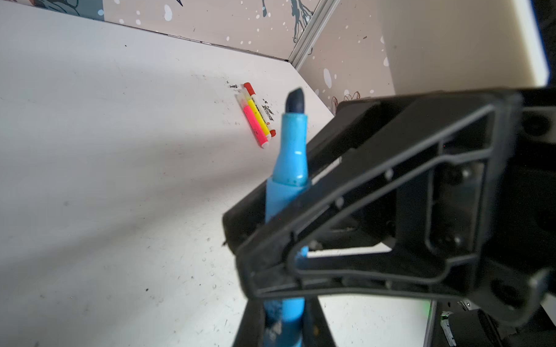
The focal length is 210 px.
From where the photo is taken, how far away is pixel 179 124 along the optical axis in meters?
0.32

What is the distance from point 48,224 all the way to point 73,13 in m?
0.39

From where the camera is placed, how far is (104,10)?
38.6cm

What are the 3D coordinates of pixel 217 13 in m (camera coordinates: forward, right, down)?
(0.510, -0.149, -0.372)

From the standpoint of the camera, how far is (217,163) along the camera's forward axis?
1.037 ft

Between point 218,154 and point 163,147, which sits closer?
point 163,147

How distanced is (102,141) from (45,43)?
17.2cm

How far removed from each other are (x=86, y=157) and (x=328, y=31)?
730mm

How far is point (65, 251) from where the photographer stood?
18.1cm

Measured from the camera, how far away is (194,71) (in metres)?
0.42

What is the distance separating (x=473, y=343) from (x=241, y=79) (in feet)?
2.03

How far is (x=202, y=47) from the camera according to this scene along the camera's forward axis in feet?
1.60

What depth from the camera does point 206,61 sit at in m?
0.46

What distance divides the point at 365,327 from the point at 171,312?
252mm

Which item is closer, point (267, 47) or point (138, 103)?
point (138, 103)

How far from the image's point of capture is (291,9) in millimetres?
621

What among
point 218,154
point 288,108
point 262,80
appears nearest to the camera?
point 288,108

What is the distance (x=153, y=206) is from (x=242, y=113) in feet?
0.81

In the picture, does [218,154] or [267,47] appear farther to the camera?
[267,47]

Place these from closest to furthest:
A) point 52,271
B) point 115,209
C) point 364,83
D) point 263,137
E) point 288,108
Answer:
point 288,108 < point 52,271 < point 115,209 < point 263,137 < point 364,83

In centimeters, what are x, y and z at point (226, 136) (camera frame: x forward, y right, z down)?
(36.0, -8.9, -6.1)

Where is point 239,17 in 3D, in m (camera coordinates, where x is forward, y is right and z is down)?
(0.548, -0.103, -0.391)

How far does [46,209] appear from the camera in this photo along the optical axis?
0.19 metres
